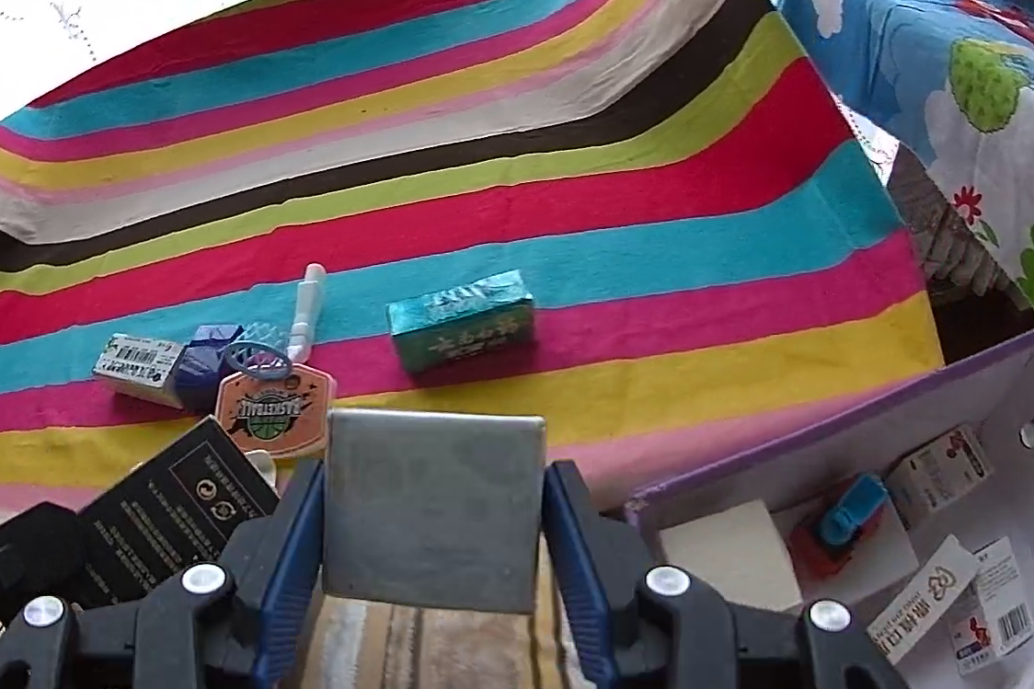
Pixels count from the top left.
How much jaw opening does the green tissue pack require (inches)? Digits only.
1.3

From end to end, how long is the green tissue pack (inches)? Digits only.
2.7

